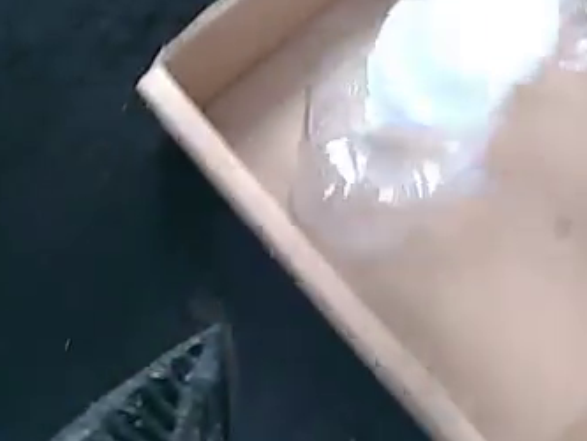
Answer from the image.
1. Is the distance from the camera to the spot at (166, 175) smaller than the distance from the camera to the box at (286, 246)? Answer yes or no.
No.
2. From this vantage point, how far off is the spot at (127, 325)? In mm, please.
Approximately 235 millimeters.
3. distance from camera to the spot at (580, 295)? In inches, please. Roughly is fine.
That's 9 inches.
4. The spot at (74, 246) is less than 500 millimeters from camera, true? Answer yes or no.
Yes.
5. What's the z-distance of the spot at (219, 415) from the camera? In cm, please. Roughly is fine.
I'd estimate 12 centimeters.
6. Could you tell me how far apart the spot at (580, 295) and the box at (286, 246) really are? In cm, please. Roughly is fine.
Estimated: 10 centimeters.
